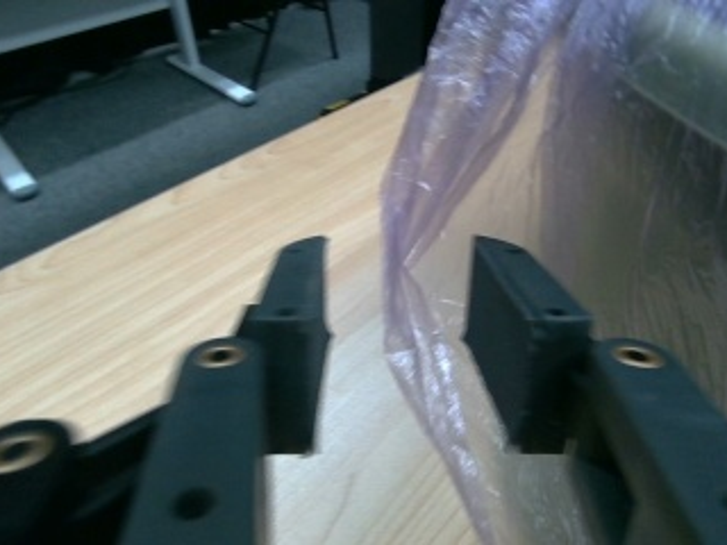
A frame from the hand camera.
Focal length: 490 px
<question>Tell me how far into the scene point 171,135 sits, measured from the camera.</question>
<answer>63.1 inches.</answer>
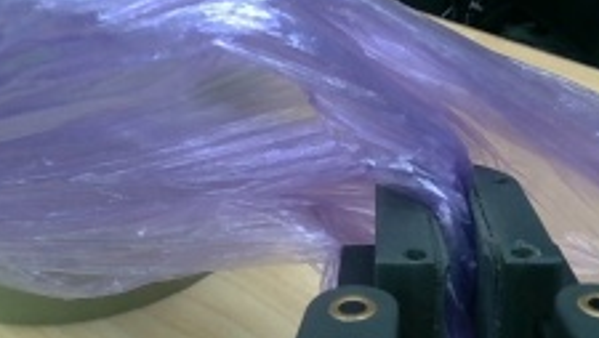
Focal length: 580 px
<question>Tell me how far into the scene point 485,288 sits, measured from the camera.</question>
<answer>3.1 inches.</answer>
